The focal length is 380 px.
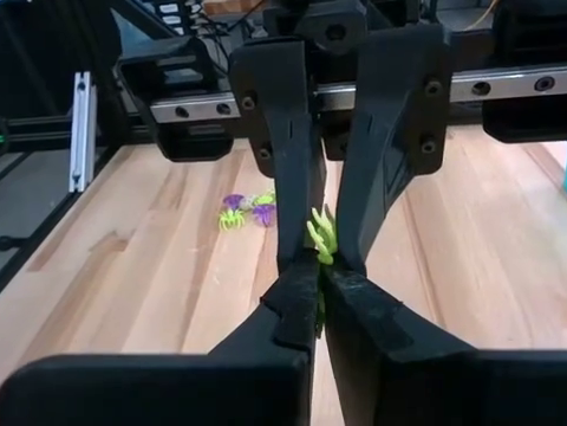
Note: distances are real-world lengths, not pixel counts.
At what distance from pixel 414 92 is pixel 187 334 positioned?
0.238 meters

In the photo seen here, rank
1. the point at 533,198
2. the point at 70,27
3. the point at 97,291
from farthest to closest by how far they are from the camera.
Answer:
1. the point at 70,27
2. the point at 533,198
3. the point at 97,291

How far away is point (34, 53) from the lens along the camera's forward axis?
2.522 m

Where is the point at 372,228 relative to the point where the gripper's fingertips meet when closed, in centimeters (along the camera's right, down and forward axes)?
(1.4, -1.3, 0.3)

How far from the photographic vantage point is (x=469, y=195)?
374 mm

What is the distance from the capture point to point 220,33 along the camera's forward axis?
1375 millimetres

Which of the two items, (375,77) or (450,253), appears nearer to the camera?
(375,77)

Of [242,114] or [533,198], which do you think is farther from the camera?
[533,198]

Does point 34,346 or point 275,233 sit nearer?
point 34,346

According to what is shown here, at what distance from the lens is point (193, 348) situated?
277 mm

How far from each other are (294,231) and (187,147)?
10.5cm

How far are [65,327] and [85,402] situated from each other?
0.321 m

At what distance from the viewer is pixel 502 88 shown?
0.440 feet

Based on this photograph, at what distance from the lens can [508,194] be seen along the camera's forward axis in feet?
1.208

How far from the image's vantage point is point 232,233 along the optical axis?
1.224 feet

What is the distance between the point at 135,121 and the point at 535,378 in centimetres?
58.4

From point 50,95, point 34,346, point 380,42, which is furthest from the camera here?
point 50,95

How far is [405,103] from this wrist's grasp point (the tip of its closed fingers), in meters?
0.058

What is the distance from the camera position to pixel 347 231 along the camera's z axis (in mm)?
102

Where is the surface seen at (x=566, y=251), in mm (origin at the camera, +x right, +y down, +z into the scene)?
(230, 31, 304)

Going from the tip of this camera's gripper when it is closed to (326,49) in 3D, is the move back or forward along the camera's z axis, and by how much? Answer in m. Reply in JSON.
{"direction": "forward", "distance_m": 0.035}

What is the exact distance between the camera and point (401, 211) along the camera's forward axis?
368mm

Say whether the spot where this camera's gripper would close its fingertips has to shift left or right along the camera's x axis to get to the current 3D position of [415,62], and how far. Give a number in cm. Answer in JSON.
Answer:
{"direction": "right", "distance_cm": 2.8}

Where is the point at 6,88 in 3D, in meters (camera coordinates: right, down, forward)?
(-1.701, -0.765, 2.350)

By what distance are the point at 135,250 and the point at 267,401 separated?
364 mm

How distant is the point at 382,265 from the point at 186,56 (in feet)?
0.748

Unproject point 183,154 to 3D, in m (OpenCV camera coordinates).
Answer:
(-0.049, -0.029, 0.190)
